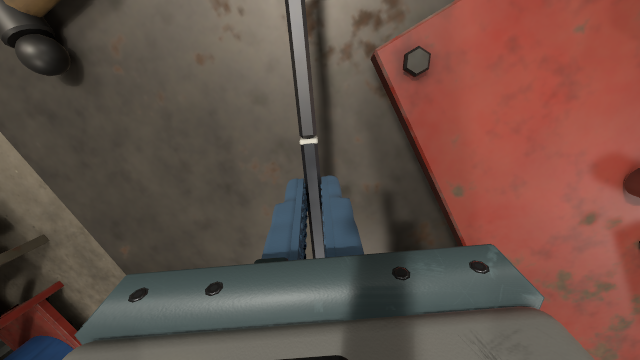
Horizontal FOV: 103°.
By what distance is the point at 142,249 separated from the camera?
0.270 m

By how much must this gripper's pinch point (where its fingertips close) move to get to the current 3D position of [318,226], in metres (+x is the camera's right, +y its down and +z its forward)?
(0.003, 0.023, 0.000)

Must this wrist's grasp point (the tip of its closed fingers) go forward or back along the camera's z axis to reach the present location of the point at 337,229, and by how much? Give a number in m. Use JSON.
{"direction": "back", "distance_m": 0.056}

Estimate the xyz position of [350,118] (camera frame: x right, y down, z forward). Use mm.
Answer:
(25, -50, 209)

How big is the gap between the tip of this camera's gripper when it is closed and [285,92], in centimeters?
9.3

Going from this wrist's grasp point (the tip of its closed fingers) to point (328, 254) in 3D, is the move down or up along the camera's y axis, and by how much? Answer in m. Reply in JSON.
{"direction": "down", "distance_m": 0.021}

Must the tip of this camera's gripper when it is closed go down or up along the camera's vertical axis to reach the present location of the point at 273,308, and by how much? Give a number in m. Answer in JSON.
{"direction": "down", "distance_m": 0.024}

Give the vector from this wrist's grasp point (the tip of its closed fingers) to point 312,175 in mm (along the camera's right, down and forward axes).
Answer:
(-1, -10, -10)

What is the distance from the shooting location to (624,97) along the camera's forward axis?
0.527 ft

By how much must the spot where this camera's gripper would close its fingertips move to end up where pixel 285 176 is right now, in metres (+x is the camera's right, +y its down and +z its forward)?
(-0.027, -0.010, 0.066)

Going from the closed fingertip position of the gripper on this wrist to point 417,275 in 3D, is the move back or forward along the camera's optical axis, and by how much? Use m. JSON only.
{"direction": "back", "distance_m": 0.097}

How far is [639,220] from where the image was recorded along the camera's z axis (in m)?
0.183

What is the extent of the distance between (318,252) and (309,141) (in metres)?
0.074

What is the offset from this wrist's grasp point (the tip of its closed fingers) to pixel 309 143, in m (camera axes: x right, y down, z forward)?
(-0.002, -0.028, -0.016)

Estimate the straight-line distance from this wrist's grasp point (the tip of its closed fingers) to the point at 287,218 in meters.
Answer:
0.048

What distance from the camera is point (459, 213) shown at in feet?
0.637

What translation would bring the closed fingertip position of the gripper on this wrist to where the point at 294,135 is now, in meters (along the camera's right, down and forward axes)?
(-0.018, -0.045, 0.054)

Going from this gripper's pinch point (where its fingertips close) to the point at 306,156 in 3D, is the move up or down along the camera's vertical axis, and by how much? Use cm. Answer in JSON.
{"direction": "up", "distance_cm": 2.1}
